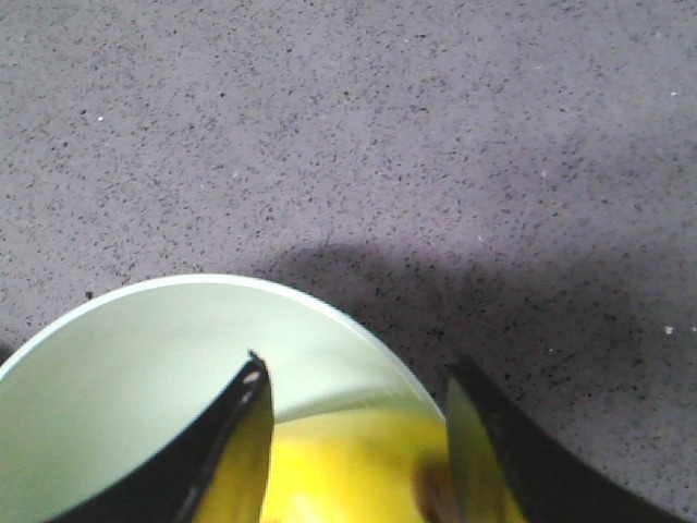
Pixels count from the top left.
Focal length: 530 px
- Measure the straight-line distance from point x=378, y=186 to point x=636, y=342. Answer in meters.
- ~0.148 m
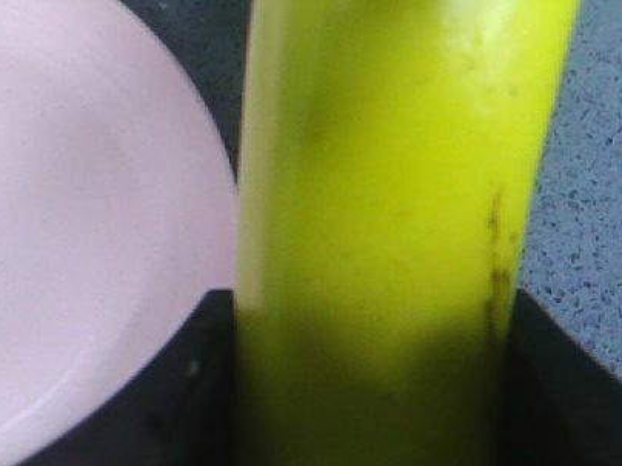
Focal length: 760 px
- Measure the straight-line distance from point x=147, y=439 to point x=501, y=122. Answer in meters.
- ~0.052 m
